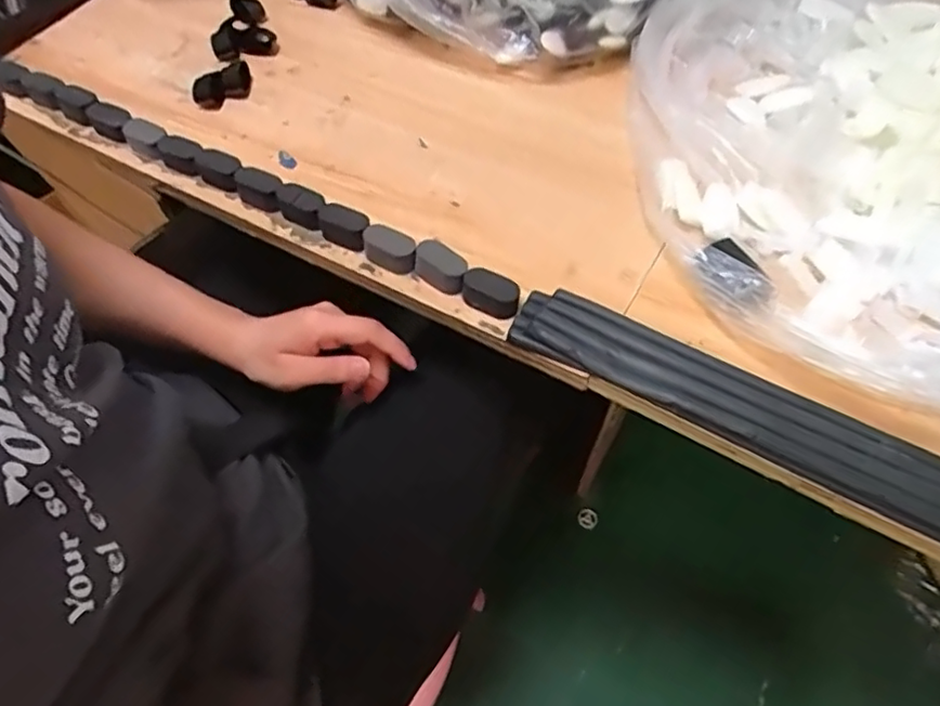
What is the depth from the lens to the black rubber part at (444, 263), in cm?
41.5
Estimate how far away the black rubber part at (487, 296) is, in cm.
40.5
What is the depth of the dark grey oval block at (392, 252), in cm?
42.6
